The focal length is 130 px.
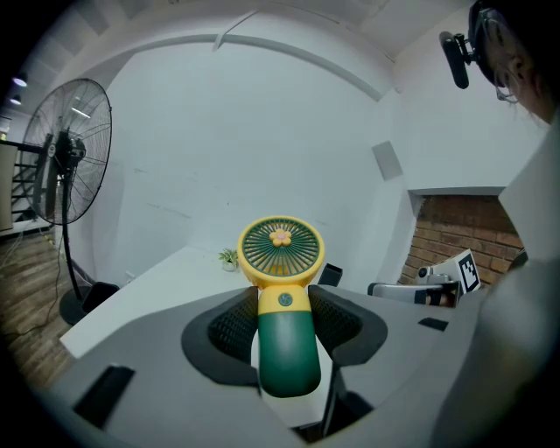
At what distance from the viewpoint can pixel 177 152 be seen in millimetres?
493

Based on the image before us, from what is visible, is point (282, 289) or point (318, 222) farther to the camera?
point (318, 222)

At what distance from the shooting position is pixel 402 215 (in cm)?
57.3

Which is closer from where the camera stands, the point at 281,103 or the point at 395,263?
the point at 281,103

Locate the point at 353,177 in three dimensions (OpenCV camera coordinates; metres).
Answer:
(0.403, -0.256, 0.663)

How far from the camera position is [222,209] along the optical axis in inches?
22.44

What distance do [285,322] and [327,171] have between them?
688 mm

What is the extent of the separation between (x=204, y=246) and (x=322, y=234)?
1.935 ft

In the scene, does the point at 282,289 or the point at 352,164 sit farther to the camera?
the point at 352,164

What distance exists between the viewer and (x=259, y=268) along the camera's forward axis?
4.08 inches

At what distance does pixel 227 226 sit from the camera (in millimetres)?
582

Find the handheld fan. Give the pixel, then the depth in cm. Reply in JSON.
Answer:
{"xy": [280, 249], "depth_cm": 11.2}

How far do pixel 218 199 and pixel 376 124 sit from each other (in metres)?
1.053

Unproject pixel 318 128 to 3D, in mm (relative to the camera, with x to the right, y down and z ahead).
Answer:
(196, -502, 598)

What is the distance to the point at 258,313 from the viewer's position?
0.312ft

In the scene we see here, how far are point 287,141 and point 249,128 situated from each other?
19.2 cm

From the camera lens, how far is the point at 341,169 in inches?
25.43

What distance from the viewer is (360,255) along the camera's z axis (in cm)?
72.6
